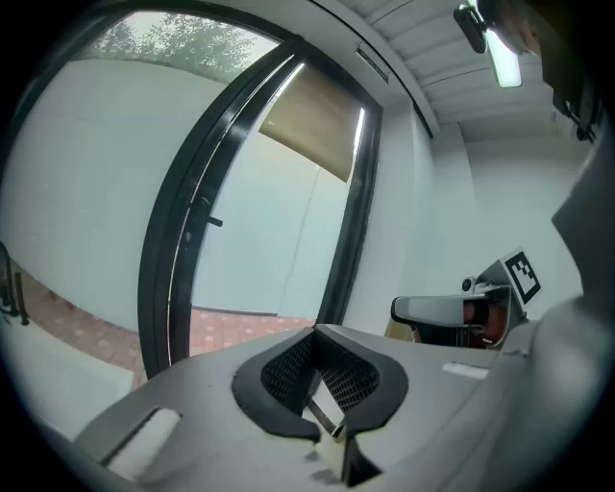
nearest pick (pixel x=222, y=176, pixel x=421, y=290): pixel x=222, y=176
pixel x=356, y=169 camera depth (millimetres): 859
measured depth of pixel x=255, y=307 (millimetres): 615
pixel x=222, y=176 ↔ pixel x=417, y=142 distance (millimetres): 1154
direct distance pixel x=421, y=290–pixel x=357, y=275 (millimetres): 438
